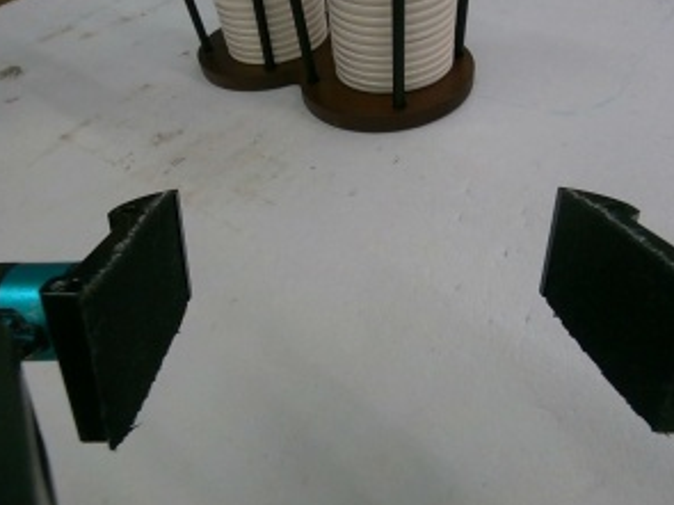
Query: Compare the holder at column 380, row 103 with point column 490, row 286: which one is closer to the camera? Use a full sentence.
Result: From the camera's viewpoint, the closer of the holder at column 380, row 103 and point column 490, row 286 is point column 490, row 286.
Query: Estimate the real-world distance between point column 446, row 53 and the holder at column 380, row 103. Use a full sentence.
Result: The Euclidean distance from point column 446, row 53 to the holder at column 380, row 103 measures 0.048 metres.
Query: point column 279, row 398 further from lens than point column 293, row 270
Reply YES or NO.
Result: NO
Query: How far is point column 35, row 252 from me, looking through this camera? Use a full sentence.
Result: The photo places point column 35, row 252 at a depth of 0.250 metres.
